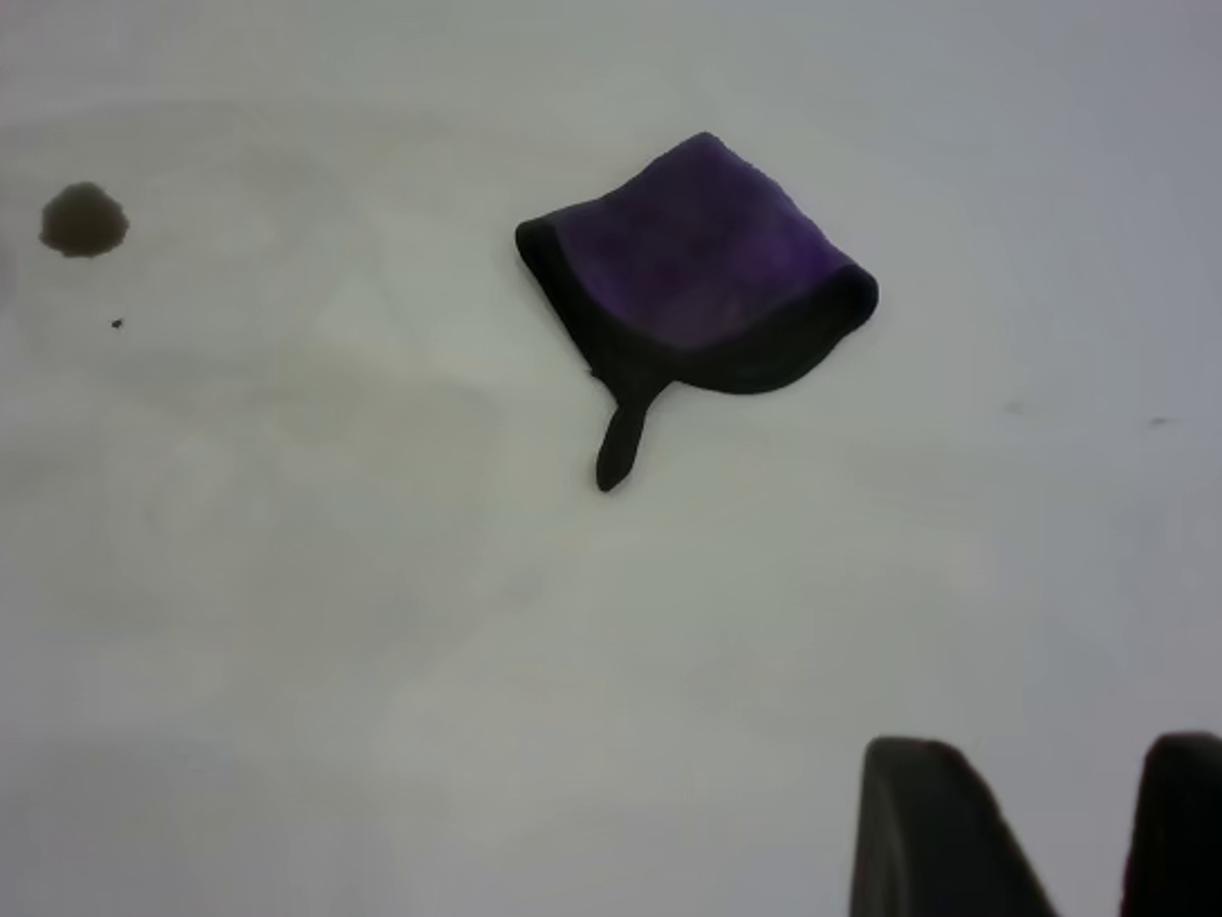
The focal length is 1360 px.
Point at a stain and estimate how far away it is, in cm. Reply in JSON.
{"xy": [84, 218], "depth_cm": 59.5}
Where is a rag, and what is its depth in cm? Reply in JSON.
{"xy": [700, 272], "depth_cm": 57.6}
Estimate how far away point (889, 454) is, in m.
0.55
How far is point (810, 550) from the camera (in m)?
0.53
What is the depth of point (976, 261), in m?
0.60
